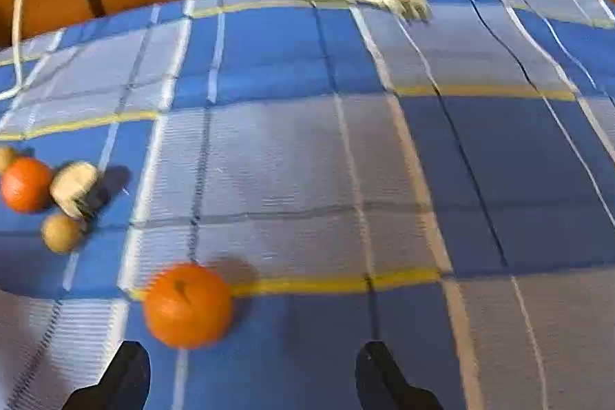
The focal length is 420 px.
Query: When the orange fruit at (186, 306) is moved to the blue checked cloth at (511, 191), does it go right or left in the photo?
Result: right
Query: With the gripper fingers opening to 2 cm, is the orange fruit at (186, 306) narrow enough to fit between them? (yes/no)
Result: No
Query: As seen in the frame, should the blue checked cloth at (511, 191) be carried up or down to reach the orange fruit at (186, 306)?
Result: down
